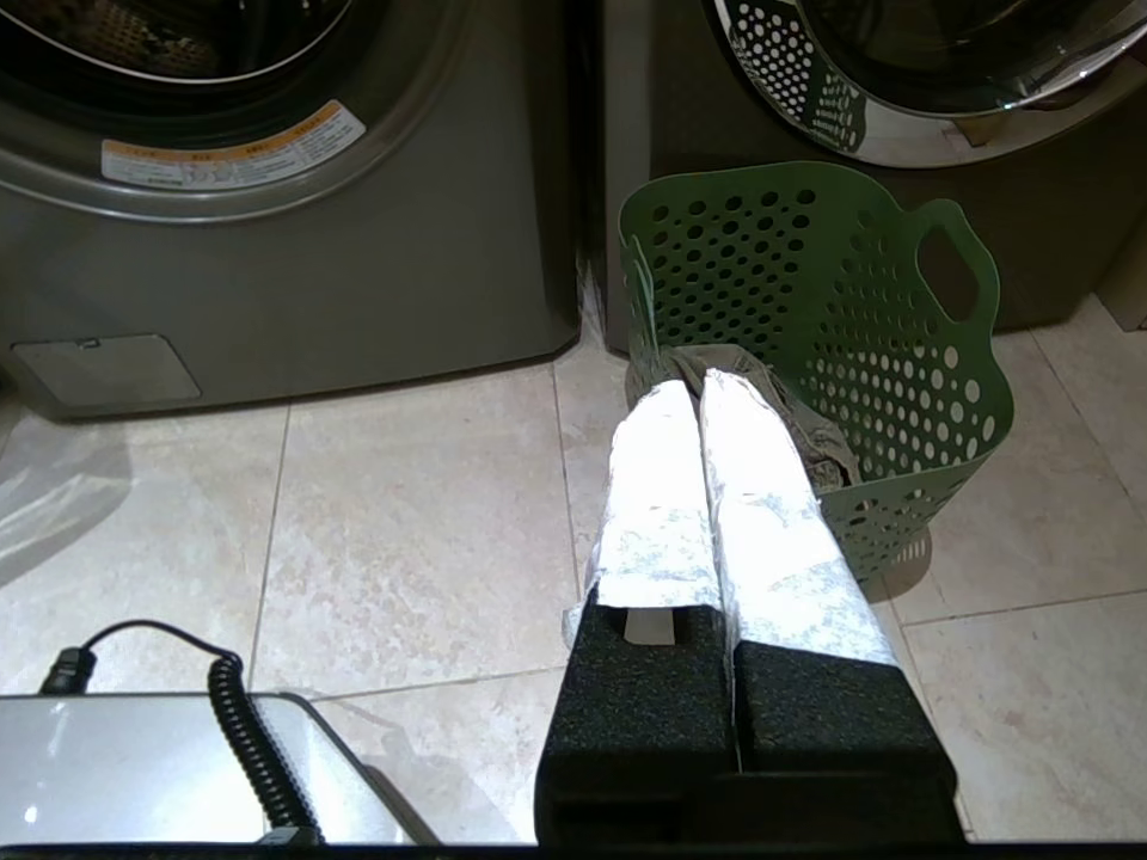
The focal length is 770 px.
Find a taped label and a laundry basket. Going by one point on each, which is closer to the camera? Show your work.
Taped label: pixel (261, 163), depth ≈ 75.2 cm
Laundry basket: pixel (770, 249), depth ≈ 87.2 cm
Depths: 75.2 < 87.2
Closer to the camera: taped label
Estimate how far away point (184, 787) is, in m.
0.49
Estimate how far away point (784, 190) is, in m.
0.82
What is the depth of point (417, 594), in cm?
85.2
